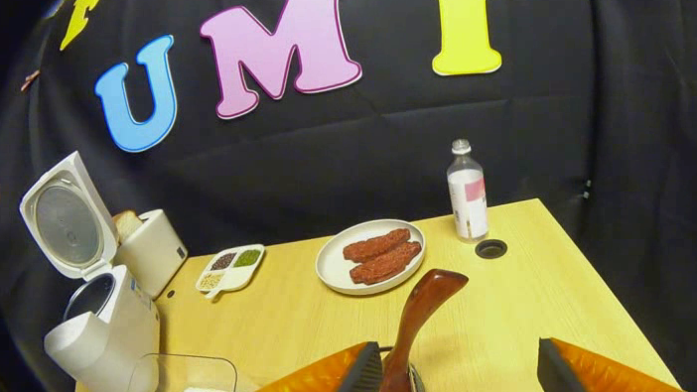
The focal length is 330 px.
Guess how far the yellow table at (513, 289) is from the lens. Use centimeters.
Roughly 38.0 cm.
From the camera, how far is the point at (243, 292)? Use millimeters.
586 mm, roughly.
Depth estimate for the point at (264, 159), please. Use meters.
Roughly 0.749 m.
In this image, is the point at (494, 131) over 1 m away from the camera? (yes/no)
No
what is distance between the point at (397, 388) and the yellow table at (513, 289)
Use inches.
I'd say 10.0 in.
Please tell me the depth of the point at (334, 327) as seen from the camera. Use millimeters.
About 431 mm.
